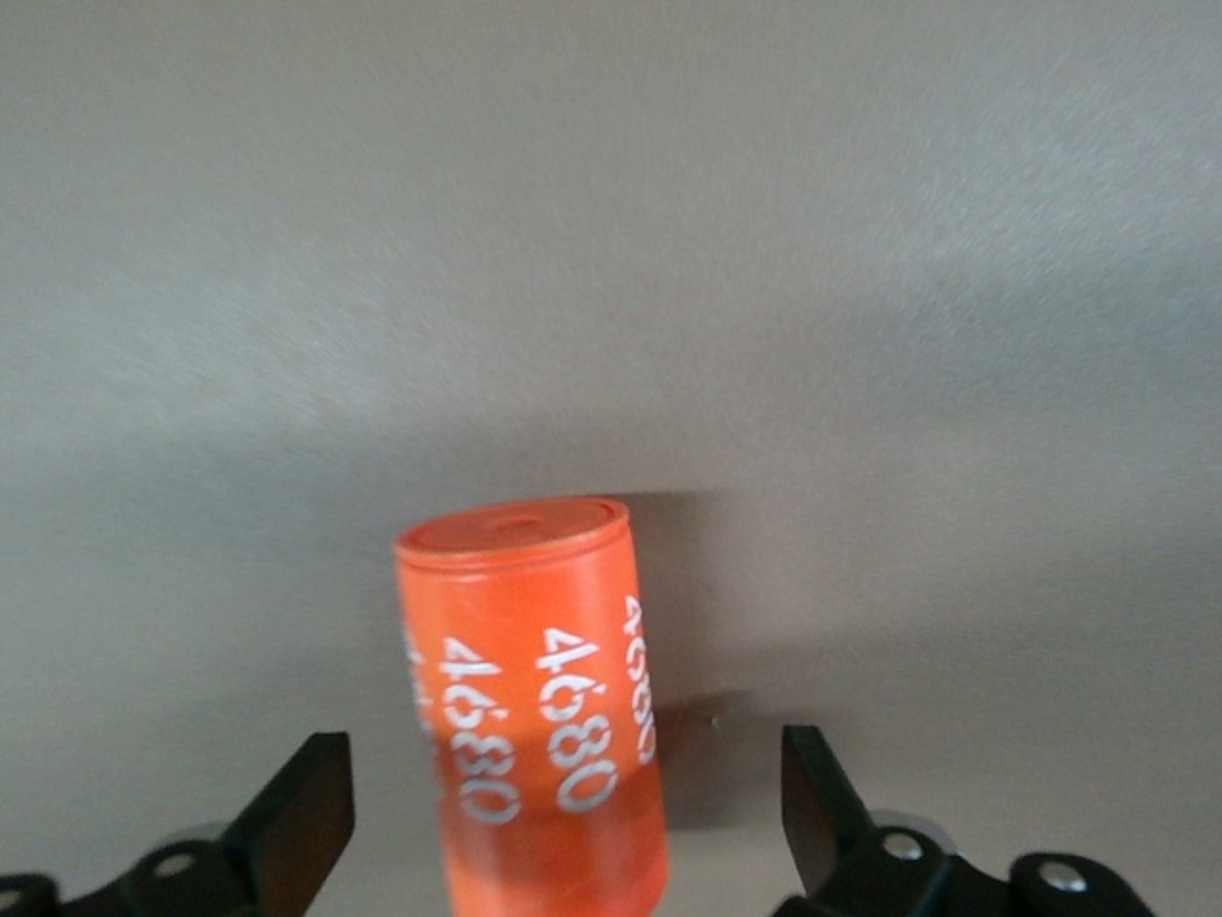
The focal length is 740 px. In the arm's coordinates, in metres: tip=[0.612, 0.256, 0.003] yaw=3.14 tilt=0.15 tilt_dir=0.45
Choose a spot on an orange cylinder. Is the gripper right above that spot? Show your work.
Orange cylinder: pixel (524, 629)
Where the gripper would land: (570, 746)
Gap right in the picture ≈ -0.001 m
Gap up in the picture ≈ 0.039 m
Picture right, in the arm's axes = (cos(yaw), sin(yaw)) = (cos(3.14), sin(3.14)) = (-1.000, 0.002)
Picture up, in the arm's axes = (-sin(yaw), cos(yaw)) = (-0.002, -1.000)
Move = gap right × picture right + gap up × picture up = -0.001 × (-1.000, 0.002) + 0.039 × (-0.002, -1.000) = (0.001, -0.039) m
Target = tip + move = (0.612, 0.256) + (0.001, -0.039) = (0.613, 0.217) m
Distance to move = √(0.001² + (-0.039)²) = 0.039 m
Lined up (within 0.02 m)? 0.039 ≥ 0.02, so no
